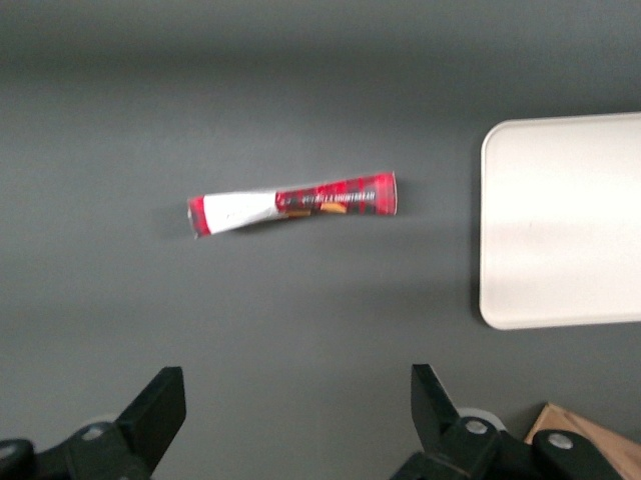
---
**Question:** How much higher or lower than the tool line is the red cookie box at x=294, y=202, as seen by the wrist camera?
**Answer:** Up 5.7 cm.

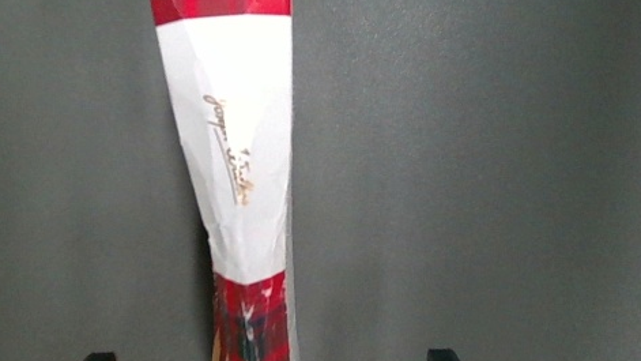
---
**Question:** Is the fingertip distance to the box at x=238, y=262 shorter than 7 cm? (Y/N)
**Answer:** Y.

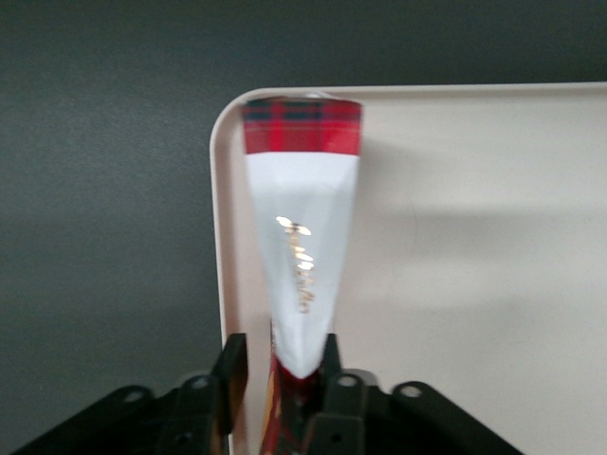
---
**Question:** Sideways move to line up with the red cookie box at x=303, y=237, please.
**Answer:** Right 1.1 cm.

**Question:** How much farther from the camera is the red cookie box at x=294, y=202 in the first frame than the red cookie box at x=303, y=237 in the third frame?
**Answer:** 24.8 cm.

